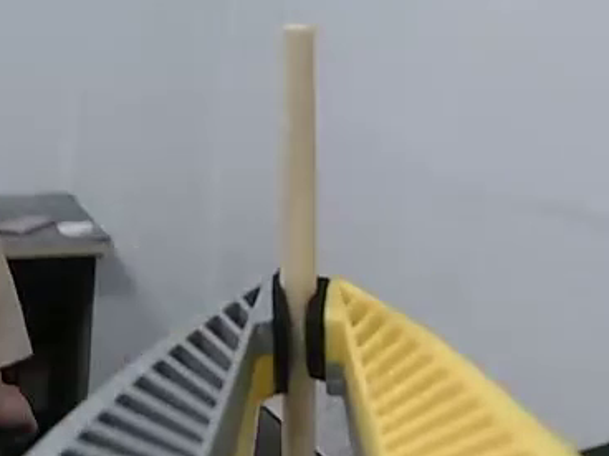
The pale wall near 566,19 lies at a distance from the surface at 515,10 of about eight centimetres.
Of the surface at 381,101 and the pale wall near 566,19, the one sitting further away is the surface at 381,101.
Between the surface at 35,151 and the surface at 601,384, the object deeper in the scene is the surface at 35,151.
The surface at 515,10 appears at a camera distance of ninety-one centimetres.
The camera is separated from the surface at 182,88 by one hundred sixty-seven centimetres.
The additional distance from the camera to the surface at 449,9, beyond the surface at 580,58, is seventeen centimetres.
